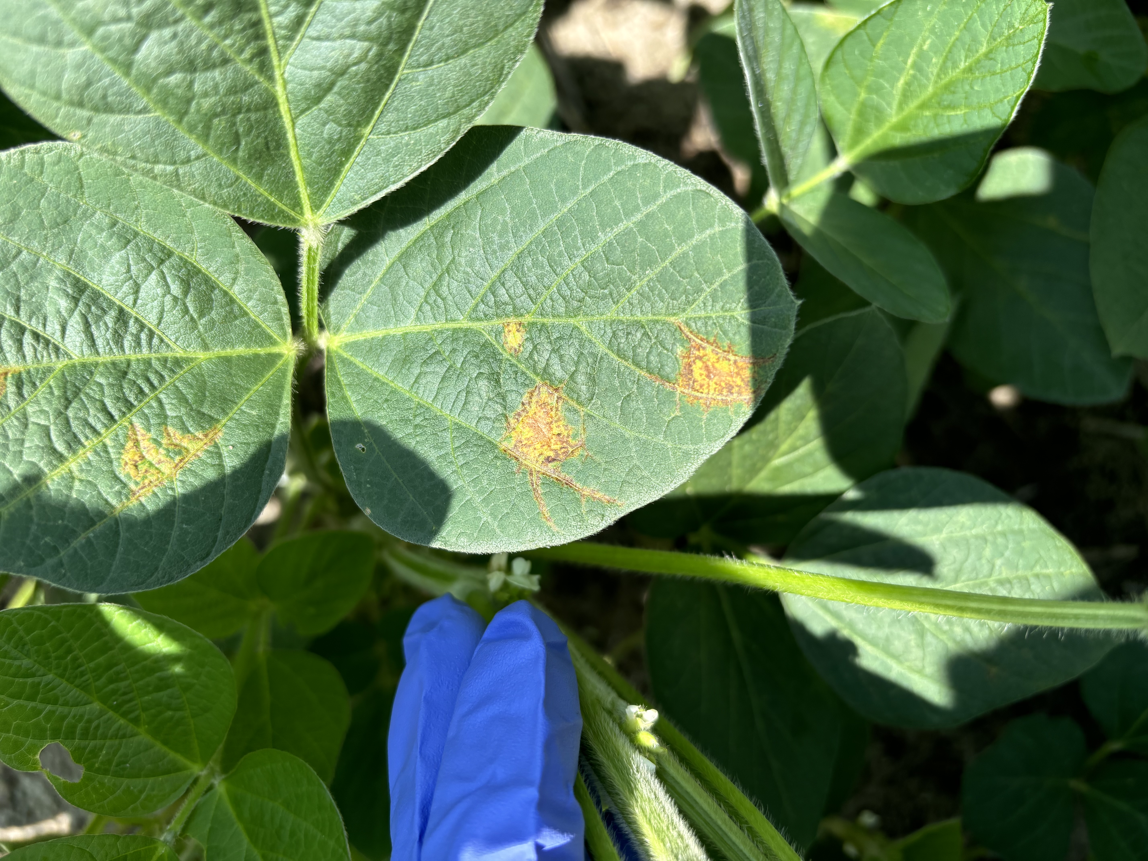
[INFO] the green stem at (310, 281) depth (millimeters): 223
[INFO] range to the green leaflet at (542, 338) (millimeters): 220
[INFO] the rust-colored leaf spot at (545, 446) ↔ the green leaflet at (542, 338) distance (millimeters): 20
